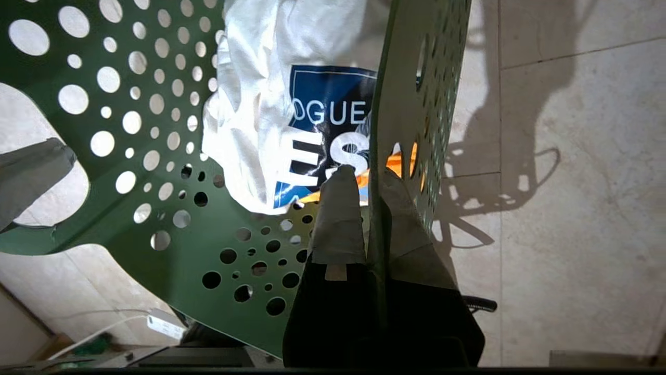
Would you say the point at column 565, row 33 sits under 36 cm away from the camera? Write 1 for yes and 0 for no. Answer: 0
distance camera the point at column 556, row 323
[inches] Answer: The point at column 556, row 323 sits about 30.6 in away.
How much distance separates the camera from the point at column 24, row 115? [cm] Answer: Its depth is about 83.3 cm.
